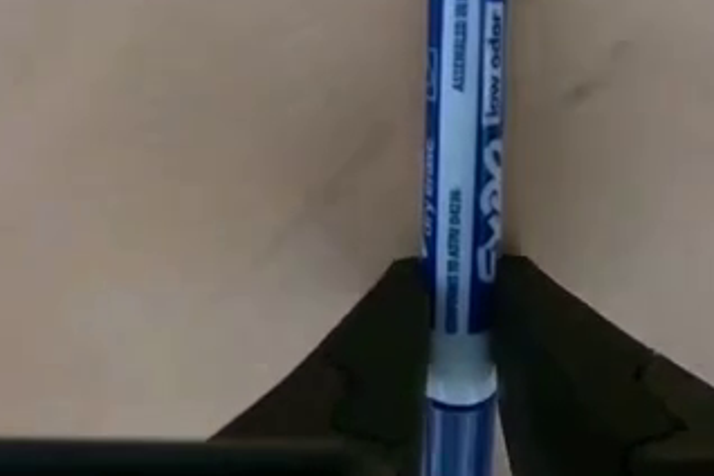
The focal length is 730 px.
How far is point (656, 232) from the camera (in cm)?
10.8
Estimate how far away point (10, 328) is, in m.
0.126
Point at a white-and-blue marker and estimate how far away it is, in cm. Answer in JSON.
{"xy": [468, 90], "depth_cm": 9.4}
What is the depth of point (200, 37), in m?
0.107
